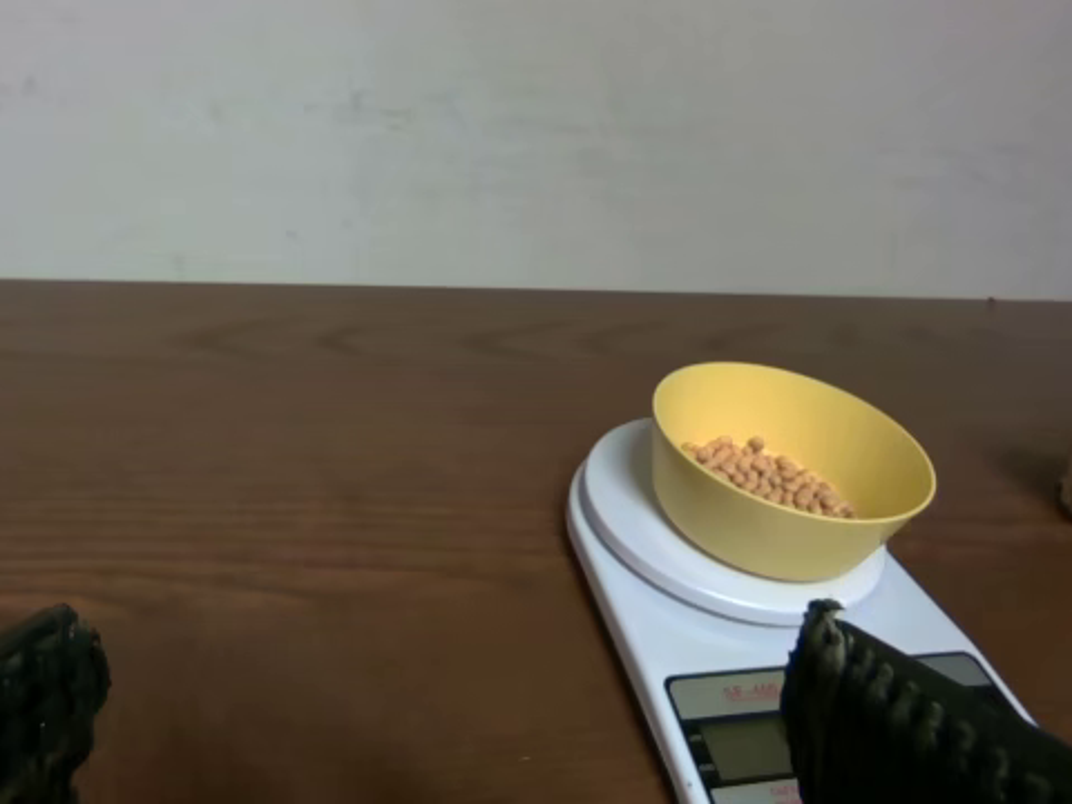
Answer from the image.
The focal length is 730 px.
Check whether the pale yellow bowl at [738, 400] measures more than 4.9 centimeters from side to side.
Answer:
yes
